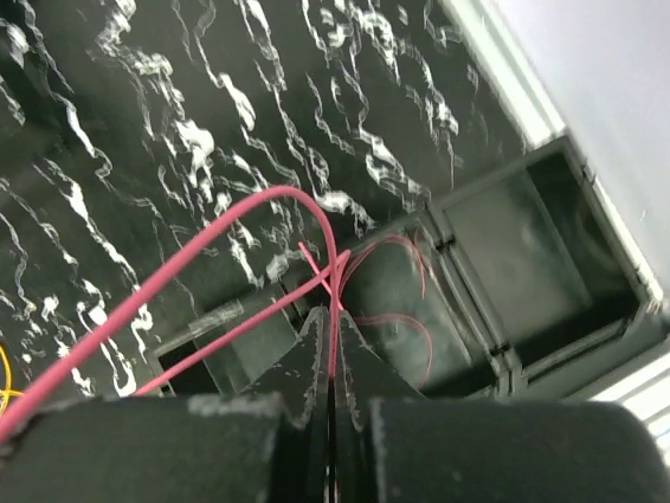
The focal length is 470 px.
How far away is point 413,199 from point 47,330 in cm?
36.3

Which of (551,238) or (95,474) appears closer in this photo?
(95,474)

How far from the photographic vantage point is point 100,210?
1.411ft

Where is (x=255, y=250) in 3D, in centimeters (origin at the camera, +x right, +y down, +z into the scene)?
(-7.3, -0.1, 42.7)

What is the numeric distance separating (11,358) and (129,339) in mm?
116

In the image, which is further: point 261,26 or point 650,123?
point 261,26

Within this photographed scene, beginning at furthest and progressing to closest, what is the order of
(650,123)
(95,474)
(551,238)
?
(551,238) → (650,123) → (95,474)

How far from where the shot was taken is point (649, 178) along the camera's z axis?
15.28 inches

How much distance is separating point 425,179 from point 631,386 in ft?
0.88

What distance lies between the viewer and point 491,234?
0.42 m

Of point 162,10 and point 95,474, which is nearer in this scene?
point 95,474

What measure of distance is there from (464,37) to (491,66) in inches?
1.44

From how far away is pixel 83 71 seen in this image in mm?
431

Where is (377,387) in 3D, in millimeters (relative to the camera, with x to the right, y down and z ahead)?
(8, 25, 84)

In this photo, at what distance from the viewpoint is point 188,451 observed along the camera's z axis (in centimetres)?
3.2

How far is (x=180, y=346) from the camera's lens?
1.141ft

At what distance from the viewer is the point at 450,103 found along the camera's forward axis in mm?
423

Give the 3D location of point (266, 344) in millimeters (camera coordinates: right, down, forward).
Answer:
(-62, 86, 424)

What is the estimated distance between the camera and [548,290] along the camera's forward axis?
42.0 centimetres

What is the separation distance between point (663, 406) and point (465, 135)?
30.8 cm

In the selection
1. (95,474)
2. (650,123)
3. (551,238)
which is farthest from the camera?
(551,238)

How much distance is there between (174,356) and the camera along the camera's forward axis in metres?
0.36

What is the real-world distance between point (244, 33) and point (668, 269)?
1.469 ft
